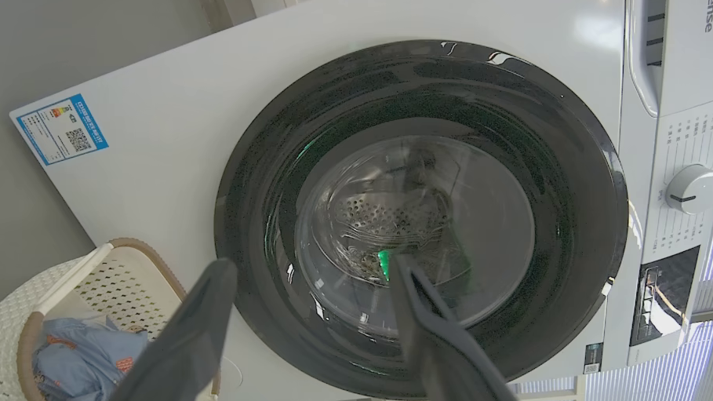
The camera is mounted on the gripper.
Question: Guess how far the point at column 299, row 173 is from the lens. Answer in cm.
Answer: Somewhere near 43.3 cm.

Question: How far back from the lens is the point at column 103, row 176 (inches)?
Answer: Somewhere near 18.3 in.

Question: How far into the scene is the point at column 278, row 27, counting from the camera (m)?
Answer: It's 0.375 m away.

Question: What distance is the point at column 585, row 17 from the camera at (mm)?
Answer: I'd estimate 358 mm.

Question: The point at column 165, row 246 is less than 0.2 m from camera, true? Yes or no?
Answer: No

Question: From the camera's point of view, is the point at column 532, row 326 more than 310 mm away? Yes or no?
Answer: Yes

